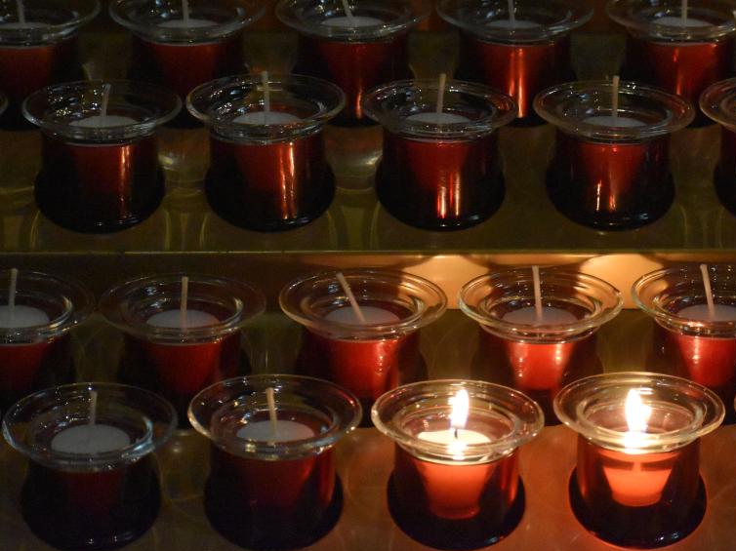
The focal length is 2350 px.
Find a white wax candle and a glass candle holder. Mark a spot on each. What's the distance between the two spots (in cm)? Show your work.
White wax candle: at (91, 439), depth ~ 110.2 cm
Glass candle holder: at (638, 454), depth ~ 108.9 cm
Offset in the image plane ~ 25.6 cm
Depth offset = 110.2 - 108.9 = 1.3 cm
Total distance = sqrt(offset in the image plane**2 + depth offset**2) = sqrt(25.6**2 + 1.3**2) = 25.6 cm
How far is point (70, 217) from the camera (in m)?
1.173
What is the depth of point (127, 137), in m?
1.148
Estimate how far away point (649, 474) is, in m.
1.097
